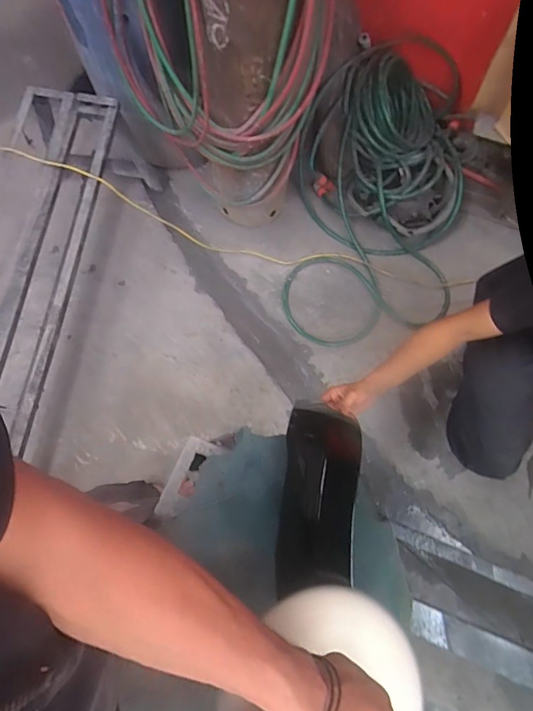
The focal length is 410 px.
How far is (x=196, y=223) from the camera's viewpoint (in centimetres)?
141.7

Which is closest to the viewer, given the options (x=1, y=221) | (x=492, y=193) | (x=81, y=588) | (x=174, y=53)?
(x=81, y=588)

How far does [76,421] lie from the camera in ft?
4.217

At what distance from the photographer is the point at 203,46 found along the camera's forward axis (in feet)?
2.634

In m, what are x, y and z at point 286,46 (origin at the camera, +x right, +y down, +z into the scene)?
(0.037, -0.577, 0.773)

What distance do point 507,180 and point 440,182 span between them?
0.255m

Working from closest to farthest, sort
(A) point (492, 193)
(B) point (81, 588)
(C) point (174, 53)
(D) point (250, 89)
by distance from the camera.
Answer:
(B) point (81, 588)
(D) point (250, 89)
(C) point (174, 53)
(A) point (492, 193)

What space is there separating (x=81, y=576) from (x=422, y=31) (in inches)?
54.67

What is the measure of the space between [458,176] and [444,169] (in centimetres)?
5.0

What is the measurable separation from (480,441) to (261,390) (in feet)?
2.097

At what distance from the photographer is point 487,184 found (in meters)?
1.310

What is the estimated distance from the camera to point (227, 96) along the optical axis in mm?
912

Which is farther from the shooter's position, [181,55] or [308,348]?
[308,348]

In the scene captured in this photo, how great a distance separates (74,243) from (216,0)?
62.8 cm

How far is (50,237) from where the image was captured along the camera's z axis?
1.404 m

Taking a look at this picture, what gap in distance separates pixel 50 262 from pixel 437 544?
1503mm

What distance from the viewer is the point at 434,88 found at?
46.97 inches

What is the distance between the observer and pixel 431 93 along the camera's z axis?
120.2cm

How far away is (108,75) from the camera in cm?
118.0

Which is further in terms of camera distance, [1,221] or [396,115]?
[1,221]

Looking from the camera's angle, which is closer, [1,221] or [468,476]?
[468,476]

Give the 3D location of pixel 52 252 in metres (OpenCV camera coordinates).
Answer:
(-0.729, -0.352, 1.412)

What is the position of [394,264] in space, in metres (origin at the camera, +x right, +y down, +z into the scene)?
(0.409, -0.290, 1.322)
